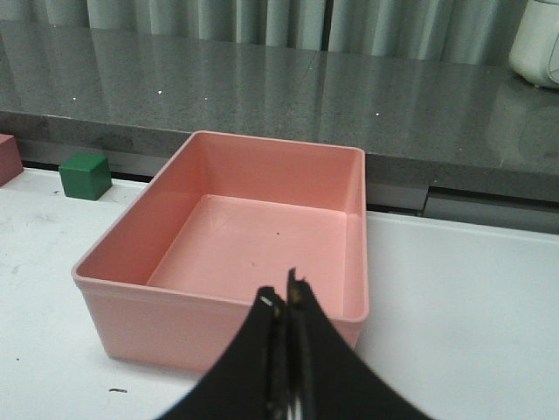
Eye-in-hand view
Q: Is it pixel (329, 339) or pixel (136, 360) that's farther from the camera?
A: Pixel (136, 360), it's more distant.
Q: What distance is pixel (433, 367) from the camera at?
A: Roughly 41.1 cm from the viewpoint.
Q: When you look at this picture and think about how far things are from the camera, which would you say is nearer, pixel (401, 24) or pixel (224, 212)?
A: It's pixel (224, 212).
